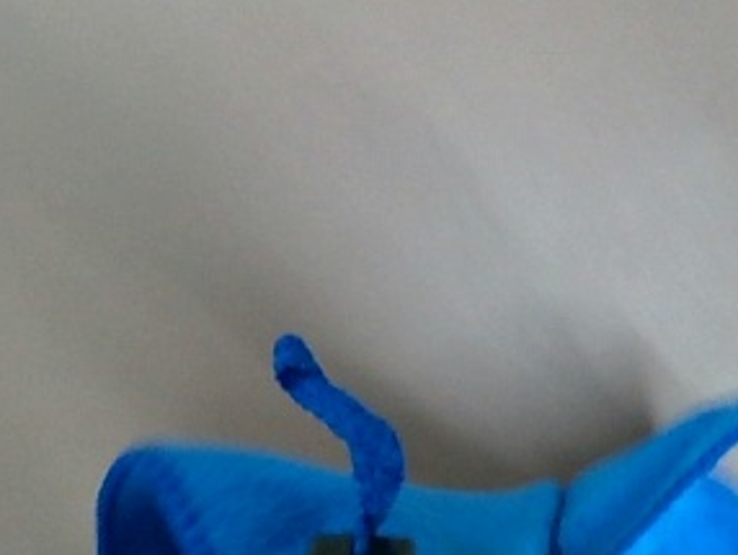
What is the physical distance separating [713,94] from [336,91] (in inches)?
6.30

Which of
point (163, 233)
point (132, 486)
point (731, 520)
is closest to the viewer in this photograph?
point (132, 486)

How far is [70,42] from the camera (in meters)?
0.443

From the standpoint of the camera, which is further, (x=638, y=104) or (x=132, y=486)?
(x=638, y=104)

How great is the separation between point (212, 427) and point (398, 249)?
108 mm

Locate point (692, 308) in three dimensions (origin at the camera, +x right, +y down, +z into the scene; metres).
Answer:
(0.135, 0.013, 0.408)

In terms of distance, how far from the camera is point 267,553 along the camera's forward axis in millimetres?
188

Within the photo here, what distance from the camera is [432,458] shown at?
1.374 ft

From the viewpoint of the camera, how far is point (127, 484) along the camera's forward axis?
8.26 inches

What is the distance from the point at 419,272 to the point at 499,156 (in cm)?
6.0

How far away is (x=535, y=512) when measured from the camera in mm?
236

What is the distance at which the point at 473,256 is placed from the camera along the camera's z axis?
1.374 ft

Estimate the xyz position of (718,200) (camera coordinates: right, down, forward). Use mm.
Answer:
(146, -32, 408)

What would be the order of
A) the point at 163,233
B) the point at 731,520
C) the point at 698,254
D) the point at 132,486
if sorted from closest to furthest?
1. the point at 132,486
2. the point at 731,520
3. the point at 698,254
4. the point at 163,233

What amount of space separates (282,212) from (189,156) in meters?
0.048

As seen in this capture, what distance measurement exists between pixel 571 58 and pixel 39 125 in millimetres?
233

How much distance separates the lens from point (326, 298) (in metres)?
0.426

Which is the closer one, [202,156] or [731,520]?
[731,520]

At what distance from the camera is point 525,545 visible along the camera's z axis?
0.200 metres

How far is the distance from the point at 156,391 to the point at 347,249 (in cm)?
10.1

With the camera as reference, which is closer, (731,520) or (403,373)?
(731,520)

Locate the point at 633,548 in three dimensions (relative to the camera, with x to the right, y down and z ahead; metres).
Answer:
(0.057, 0.058, 0.212)

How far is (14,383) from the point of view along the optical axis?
440 mm
